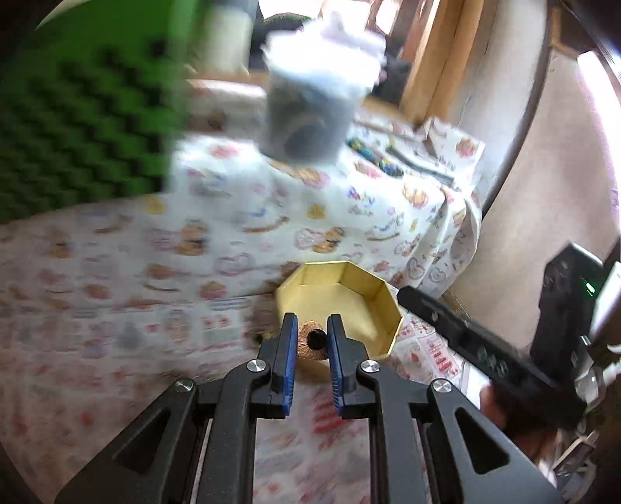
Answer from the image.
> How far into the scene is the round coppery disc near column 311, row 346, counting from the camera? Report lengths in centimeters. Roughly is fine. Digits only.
11
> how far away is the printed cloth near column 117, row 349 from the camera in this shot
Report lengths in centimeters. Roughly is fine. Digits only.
16
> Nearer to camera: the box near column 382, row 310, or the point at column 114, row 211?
point at column 114, row 211
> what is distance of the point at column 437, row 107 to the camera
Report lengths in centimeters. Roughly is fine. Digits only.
30
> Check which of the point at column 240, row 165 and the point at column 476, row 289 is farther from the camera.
point at column 476, row 289
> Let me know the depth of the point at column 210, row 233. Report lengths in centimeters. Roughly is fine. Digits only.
18
